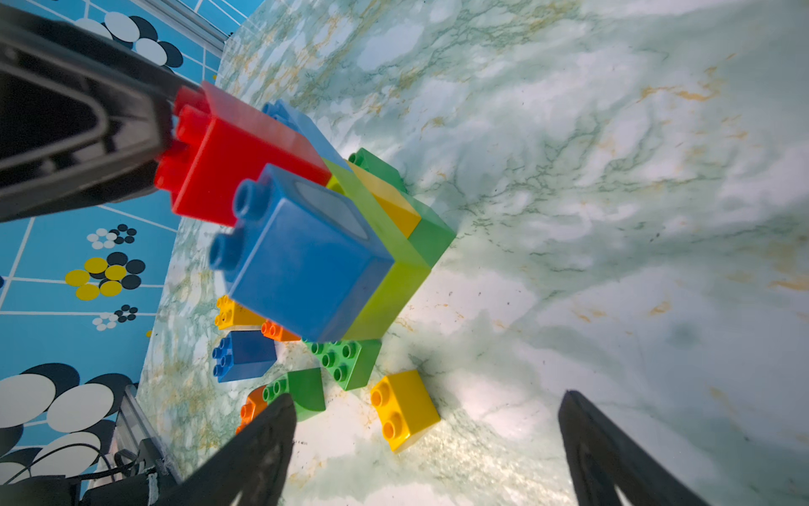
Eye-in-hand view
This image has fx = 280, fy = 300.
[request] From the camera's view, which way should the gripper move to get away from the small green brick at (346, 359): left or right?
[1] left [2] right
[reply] [2] right
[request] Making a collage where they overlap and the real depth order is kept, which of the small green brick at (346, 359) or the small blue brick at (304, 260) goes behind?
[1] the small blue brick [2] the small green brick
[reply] [2] the small green brick
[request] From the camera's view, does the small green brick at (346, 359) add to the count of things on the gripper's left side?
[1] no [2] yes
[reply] [2] yes
